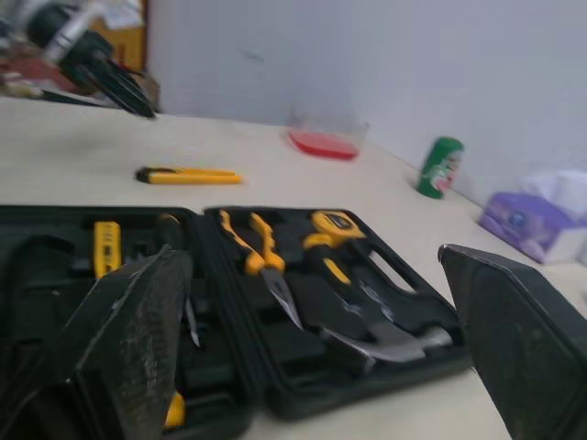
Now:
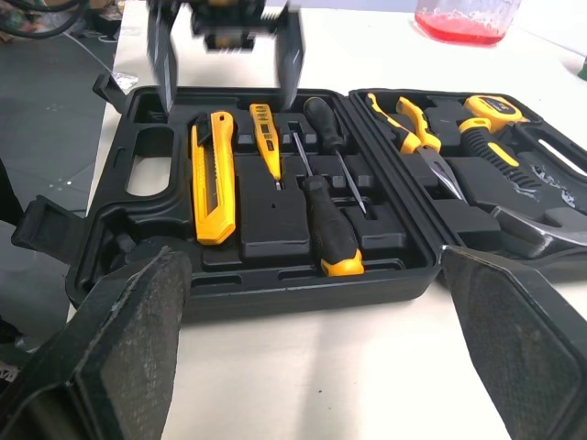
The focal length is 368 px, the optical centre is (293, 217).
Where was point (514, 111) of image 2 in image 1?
[352, 227]
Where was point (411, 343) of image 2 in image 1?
out of view
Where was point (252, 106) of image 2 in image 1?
[99, 225]
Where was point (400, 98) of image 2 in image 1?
[252, 214]
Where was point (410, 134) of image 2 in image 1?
[255, 254]
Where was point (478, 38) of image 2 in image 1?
[337, 154]
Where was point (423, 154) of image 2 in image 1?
[264, 275]
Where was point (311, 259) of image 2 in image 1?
hidden
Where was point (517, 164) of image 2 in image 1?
[348, 280]
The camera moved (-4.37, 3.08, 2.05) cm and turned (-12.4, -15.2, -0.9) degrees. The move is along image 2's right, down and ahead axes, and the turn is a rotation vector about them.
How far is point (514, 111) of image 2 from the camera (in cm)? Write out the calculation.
Match in image 1: (352, 227)
Lens distortion: small
Corrected for the turn = (352, 227) rotated by (12.4, 15.2, 0.9) degrees = (462, 145)
Shift in x = 462 - 514 = -52 px
Pixels from centre = 462 - 293 = 169 px
Depth = (focal length * move right - pixels from centre * move ahead) / shift = (368 * (-4.37) - 169 * 2.05) / (-52) = (-1608.16 - 346.45) / (-52) = -1954.61 / (-52) = 37.6 cm
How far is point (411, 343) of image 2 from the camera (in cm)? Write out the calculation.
Match in image 1: out of view, so can't triangulate
Estimated depth ~ 20.5 cm
